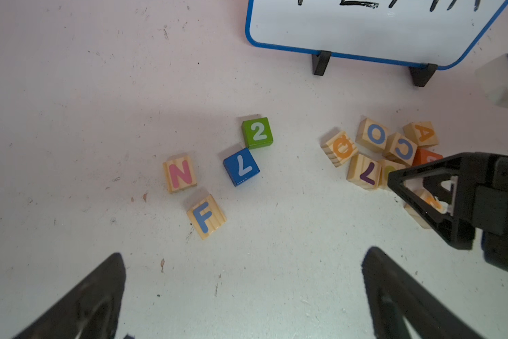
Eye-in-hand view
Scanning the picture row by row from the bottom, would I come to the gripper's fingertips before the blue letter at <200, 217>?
yes
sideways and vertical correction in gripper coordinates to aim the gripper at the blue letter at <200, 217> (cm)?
3 centimetres to the left / 8 centimetres down
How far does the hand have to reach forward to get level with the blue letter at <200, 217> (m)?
0.10 metres
